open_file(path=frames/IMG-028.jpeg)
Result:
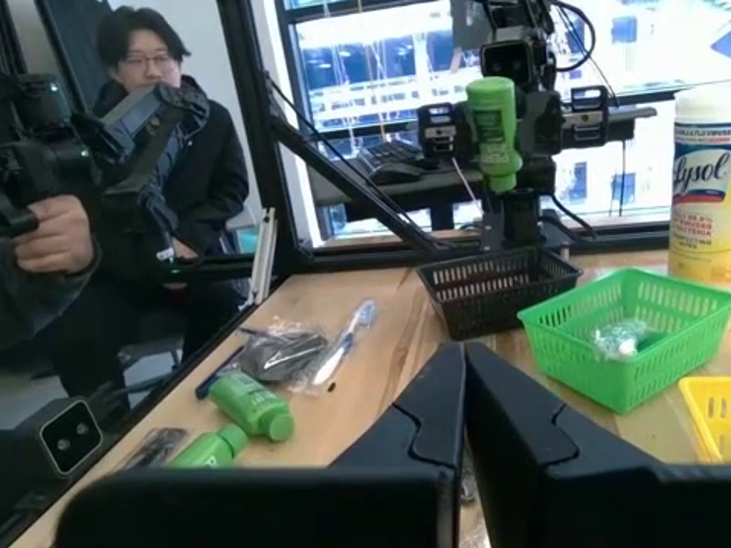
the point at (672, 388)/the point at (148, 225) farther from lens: the point at (148, 225)
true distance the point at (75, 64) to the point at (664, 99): 328.6 centimetres
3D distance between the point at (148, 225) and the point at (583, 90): 67.5 centimetres
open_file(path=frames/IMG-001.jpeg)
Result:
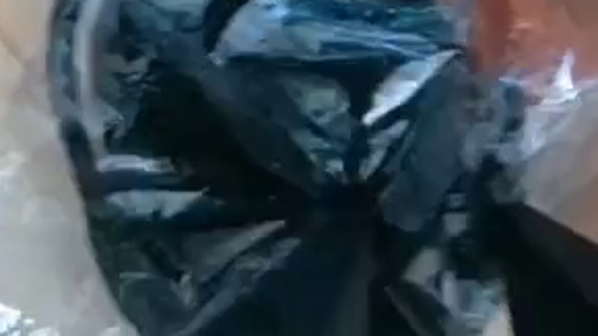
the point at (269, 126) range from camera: 9.6 centimetres
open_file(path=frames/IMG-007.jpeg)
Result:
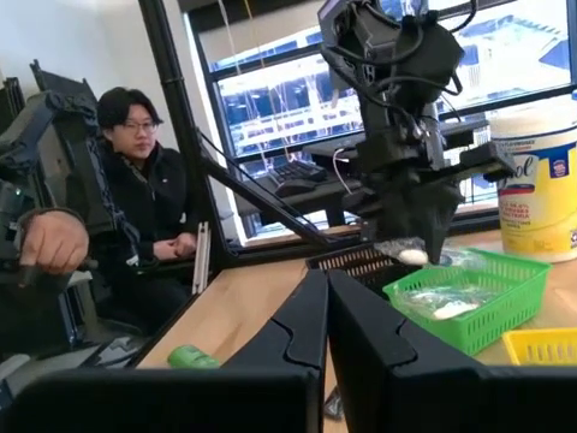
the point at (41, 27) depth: 263.4 centimetres
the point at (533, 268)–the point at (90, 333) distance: 171.4 centimetres
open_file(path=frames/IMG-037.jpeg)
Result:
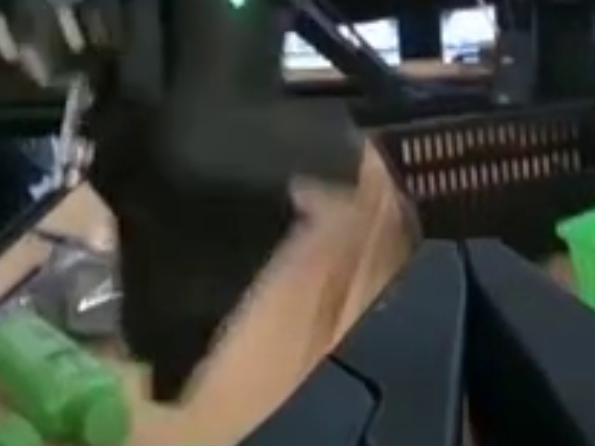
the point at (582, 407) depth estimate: 6.6 centimetres
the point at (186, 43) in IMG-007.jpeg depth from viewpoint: 345.0 centimetres
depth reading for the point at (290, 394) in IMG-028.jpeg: 46.0 centimetres
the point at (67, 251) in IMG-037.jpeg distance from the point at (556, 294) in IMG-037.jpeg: 49.8 centimetres
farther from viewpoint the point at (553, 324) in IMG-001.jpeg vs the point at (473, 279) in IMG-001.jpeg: the point at (473, 279) in IMG-001.jpeg
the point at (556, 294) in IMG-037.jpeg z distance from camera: 8.7 centimetres
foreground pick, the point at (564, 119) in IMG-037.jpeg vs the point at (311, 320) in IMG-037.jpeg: the point at (311, 320) in IMG-037.jpeg
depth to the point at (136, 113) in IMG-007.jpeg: 137.6 centimetres
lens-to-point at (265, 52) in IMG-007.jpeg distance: 345.2 centimetres
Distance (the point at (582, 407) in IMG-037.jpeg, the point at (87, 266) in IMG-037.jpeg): 48.7 centimetres
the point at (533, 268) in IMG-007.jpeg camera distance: 43.0 centimetres
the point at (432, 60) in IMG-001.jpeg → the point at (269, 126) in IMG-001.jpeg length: 2.5 centimetres
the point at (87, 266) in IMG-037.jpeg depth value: 53.4 centimetres
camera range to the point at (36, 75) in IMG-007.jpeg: 247.5 centimetres
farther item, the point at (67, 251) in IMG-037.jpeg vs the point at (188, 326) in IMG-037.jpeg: the point at (67, 251) in IMG-037.jpeg
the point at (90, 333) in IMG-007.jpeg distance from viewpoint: 166.1 centimetres
